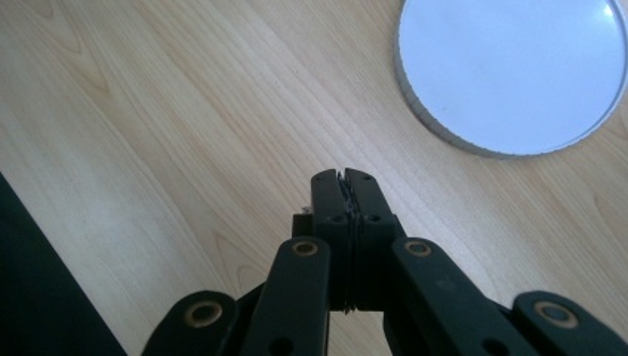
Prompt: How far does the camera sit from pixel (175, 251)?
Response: 234 mm

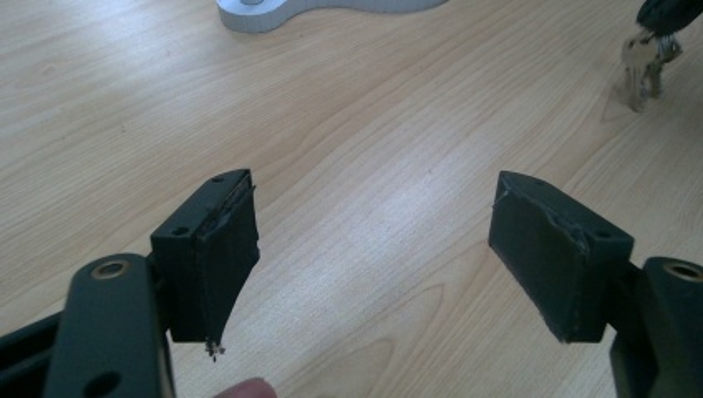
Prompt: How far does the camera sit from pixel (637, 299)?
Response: 66 mm

